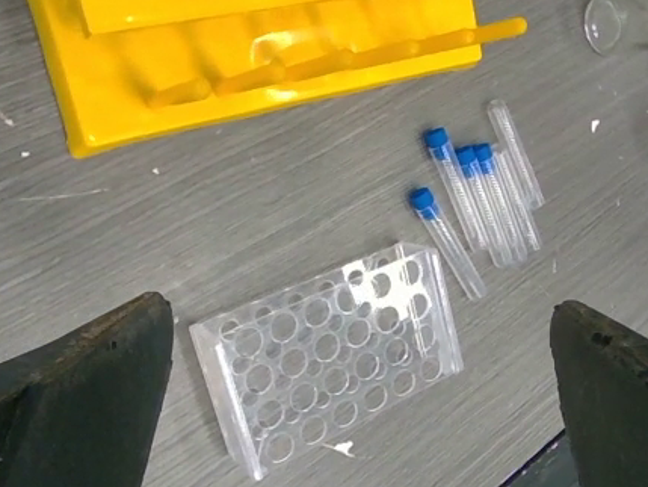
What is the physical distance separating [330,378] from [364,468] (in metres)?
0.07

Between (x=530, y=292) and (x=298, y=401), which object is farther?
(x=530, y=292)

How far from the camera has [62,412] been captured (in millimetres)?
99

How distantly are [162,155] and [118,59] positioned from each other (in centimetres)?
4.8

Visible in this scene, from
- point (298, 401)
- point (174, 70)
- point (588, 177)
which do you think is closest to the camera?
point (174, 70)

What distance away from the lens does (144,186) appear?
313 mm

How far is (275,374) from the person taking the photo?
0.34m

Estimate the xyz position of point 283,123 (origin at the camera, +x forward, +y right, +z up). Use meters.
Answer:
(0.342, -0.021, 0.063)

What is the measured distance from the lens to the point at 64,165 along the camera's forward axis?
0.972 feet

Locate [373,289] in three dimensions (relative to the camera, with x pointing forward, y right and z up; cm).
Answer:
(36.0, 2.8, -2.5)

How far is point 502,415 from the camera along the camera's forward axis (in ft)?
1.44

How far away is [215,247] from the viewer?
0.33 metres

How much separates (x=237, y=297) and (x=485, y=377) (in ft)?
0.60

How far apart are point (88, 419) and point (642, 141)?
47.7 cm

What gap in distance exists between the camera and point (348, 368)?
36.1cm

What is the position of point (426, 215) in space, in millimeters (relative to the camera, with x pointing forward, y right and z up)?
(381, 61, 17)

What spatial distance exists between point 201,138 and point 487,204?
18.2 centimetres

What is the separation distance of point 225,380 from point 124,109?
0.446 feet

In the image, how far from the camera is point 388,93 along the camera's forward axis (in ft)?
1.21

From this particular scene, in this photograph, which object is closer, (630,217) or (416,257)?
(416,257)

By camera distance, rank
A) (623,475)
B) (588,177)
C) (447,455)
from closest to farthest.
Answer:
(623,475) < (447,455) < (588,177)

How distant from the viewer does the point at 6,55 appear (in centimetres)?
28.1

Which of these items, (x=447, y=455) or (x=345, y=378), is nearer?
(x=345, y=378)
